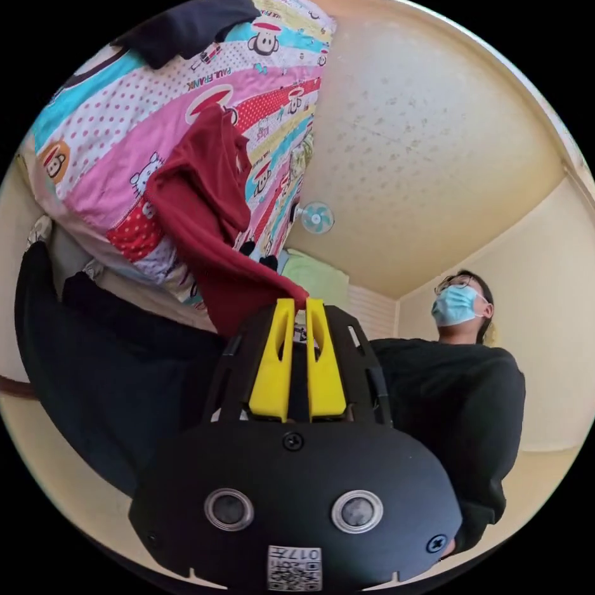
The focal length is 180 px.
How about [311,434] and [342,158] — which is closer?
[311,434]

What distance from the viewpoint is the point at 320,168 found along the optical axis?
155.1 centimetres

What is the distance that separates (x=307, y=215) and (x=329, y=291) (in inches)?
55.19

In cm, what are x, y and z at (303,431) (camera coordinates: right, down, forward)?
(0.2, 4.3, 4.9)

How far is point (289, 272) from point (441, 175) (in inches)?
92.84

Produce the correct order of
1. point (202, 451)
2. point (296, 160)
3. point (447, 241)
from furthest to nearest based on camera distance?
point (447, 241) > point (296, 160) > point (202, 451)

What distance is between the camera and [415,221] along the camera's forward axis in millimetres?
1777

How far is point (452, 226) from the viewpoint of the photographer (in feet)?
5.261

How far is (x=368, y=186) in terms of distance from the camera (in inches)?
63.12

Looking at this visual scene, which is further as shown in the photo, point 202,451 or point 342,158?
point 342,158

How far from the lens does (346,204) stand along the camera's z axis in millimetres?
1886

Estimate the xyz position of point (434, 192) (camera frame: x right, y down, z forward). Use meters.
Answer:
(1.431, -1.115, 1.356)

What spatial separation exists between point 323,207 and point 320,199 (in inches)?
6.78

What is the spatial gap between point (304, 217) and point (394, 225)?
3.714 ft

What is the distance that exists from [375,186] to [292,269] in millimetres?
1711

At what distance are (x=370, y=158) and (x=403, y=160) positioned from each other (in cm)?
32.0

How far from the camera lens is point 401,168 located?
129.2 cm

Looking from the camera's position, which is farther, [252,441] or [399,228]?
[399,228]

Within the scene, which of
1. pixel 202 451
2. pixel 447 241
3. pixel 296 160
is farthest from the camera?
pixel 447 241

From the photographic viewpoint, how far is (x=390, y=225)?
77.07 inches

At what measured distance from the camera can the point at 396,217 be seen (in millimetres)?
1835

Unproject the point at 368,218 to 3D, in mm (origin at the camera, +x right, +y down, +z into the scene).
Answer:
(866, -968, 1972)

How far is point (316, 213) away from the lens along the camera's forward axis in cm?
185.6
